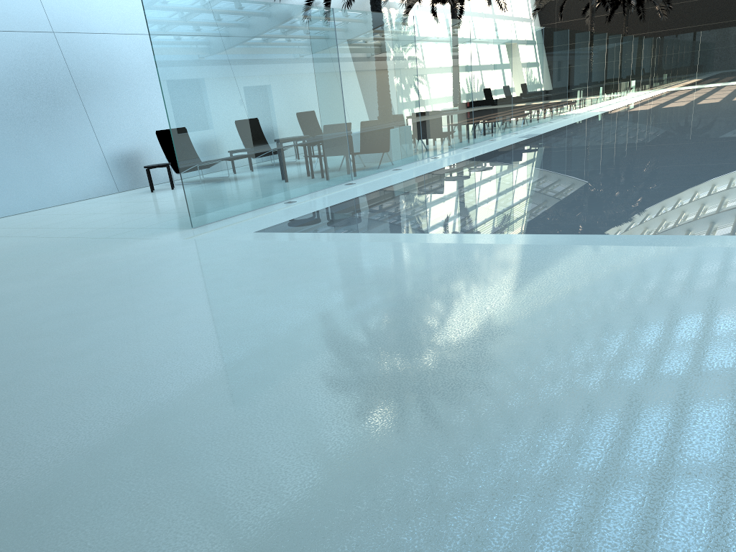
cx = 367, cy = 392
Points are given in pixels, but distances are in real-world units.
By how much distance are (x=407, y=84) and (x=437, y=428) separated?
1151 cm

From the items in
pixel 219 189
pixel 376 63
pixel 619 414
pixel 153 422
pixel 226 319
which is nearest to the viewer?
pixel 619 414

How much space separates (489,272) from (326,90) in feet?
22.6

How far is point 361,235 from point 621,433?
4808 mm

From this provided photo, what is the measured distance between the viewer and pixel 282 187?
952 cm

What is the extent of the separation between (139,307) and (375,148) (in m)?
7.99

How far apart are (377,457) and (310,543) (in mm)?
546

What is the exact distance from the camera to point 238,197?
8775 mm

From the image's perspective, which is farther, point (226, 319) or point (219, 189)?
point (219, 189)

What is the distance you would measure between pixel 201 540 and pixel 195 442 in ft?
2.38

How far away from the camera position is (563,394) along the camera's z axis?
2.78 meters

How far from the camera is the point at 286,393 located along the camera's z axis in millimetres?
3113

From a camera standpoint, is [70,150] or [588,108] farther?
[588,108]

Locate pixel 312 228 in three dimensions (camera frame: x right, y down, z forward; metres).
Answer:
(-0.67, -1.97, 7.50)

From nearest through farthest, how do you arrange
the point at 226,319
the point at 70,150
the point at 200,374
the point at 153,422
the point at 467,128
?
the point at 153,422 → the point at 200,374 → the point at 226,319 → the point at 70,150 → the point at 467,128

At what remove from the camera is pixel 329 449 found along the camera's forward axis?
256 cm

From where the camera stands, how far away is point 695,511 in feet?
6.44

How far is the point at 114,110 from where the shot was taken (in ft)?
45.7

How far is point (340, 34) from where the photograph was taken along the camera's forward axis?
1025cm

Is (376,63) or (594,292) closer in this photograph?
(594,292)

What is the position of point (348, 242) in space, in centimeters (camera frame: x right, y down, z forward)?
(-19, -150, 628)

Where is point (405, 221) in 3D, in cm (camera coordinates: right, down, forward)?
(44, -197, 723)

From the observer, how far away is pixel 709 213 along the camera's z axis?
592 cm
